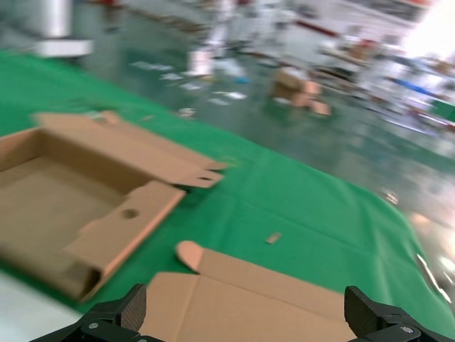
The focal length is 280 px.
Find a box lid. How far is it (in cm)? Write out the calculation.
Position in the image: (139, 149)
Opposite edges: (55, 114), (217, 181)
Apparent size = sqrt((217 - 55)^2 + (181 - 114)^2) = 175 px
Actual size: about 32.0 cm
Distance from the camera = focal length * actual size / apparent size = 280 * 32.0 / 175 = 51.2 cm
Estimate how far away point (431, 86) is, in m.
4.568
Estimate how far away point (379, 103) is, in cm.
498.3
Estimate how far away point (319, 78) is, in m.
5.384
